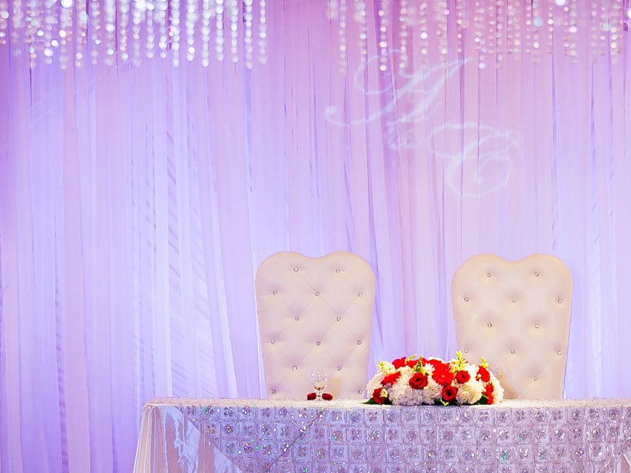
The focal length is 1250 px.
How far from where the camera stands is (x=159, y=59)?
5.91 m

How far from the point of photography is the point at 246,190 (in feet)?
19.3

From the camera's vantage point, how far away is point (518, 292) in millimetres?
5163

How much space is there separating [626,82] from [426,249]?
1236 mm

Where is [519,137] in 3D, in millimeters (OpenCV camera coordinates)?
(964, -468, 5825)

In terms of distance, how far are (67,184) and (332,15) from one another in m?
2.14

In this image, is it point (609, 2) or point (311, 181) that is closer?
point (609, 2)

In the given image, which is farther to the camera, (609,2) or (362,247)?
(362,247)

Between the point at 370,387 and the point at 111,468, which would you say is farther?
the point at 111,468

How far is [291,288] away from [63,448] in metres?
1.50

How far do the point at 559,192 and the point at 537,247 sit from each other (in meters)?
0.29

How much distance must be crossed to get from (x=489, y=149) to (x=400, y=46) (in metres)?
0.65

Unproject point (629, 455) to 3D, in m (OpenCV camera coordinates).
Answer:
(1.07, 0.75, 4.25)

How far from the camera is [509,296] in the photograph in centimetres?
517

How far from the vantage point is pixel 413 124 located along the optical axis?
5.86 metres

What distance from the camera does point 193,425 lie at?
173 inches

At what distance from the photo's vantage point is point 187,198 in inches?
235

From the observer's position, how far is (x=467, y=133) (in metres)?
5.84

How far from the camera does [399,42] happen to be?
585 centimetres

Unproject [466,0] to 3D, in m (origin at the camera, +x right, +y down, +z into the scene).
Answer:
(0.70, -1.10, 5.73)

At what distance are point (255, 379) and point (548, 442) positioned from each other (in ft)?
6.36
